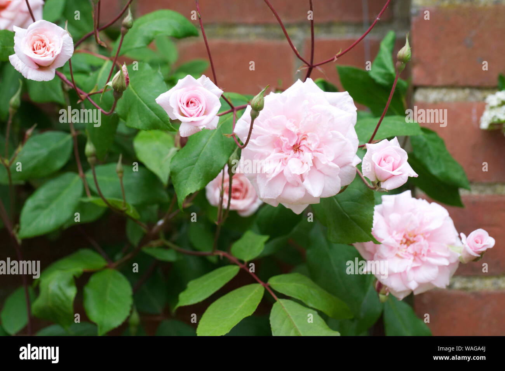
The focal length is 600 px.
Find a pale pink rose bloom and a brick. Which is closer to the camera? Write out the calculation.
Pale pink rose bloom: at (301, 145), depth ≈ 29.4 cm
Brick: at (239, 61), depth ≈ 50.8 cm
Compare the depths: 29.4 < 50.8
Closer to the camera: pale pink rose bloom
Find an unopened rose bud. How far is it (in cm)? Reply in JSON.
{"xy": [15, 100], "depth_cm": 38.0}
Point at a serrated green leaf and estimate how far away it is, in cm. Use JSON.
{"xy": [201, 159], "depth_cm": 31.5}
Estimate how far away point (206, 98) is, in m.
0.290
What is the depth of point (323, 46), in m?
0.504
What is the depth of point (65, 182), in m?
0.410
